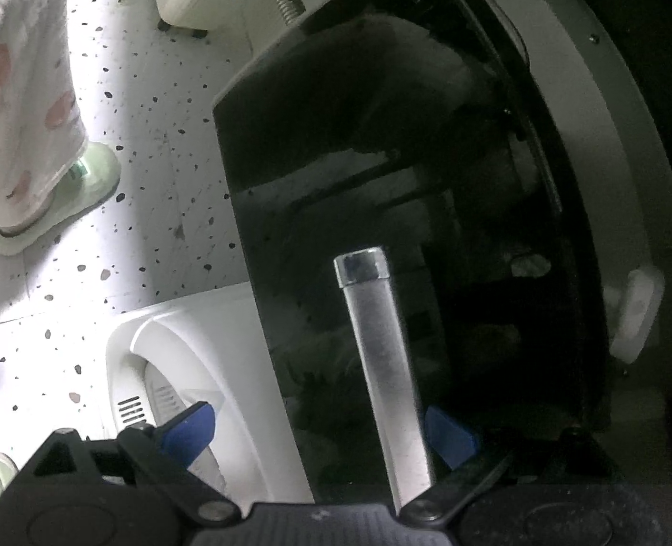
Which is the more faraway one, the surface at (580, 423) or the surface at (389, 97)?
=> The surface at (389, 97)
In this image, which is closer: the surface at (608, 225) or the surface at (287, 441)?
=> The surface at (287, 441)
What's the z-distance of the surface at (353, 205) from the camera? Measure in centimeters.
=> ~15.5 cm
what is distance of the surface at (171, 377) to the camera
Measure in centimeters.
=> ~28.9 cm
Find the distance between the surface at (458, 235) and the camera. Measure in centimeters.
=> ~12.7 cm
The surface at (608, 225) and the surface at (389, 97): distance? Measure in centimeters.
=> ~48.9 cm
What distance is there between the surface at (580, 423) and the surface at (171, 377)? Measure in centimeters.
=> ~31.2 cm
